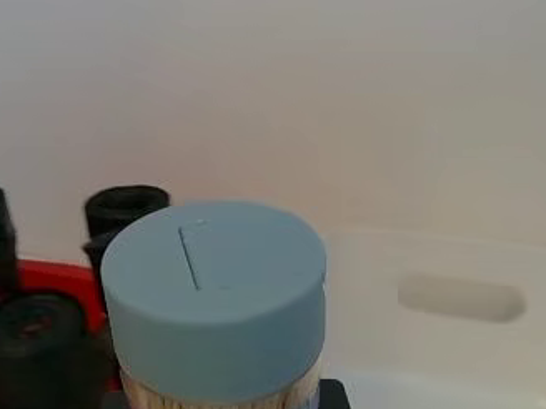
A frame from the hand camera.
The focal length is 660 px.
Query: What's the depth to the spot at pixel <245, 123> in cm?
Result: 47.8 centimetres.
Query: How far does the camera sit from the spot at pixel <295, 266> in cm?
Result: 13.0 centimetres, roughly.
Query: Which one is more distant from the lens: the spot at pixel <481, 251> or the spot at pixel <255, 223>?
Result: The spot at pixel <481, 251> is further away.
